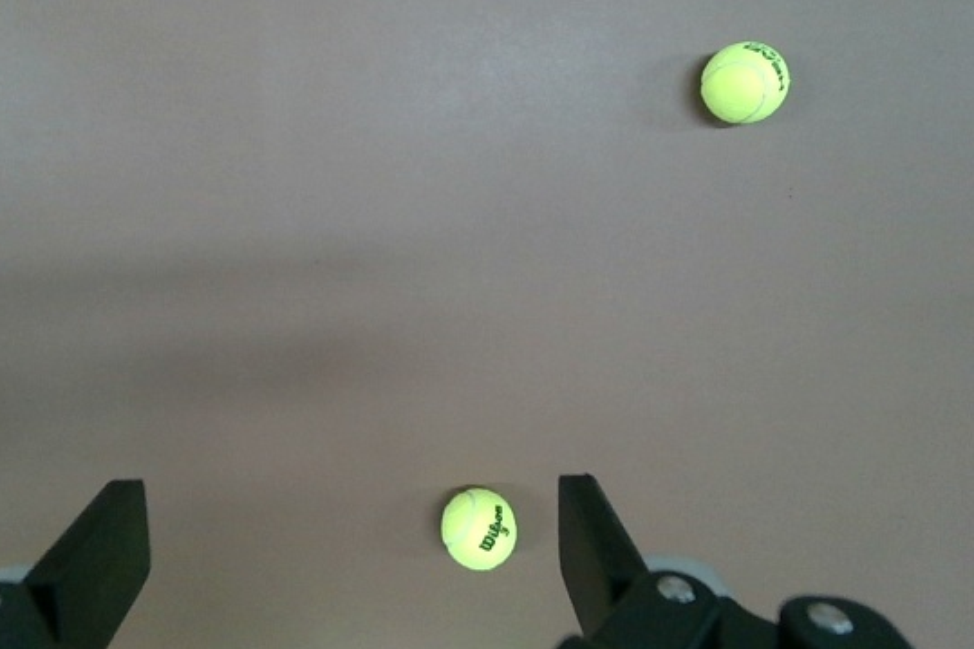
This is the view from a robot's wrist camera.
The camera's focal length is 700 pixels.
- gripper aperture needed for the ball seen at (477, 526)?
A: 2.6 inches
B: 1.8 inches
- A
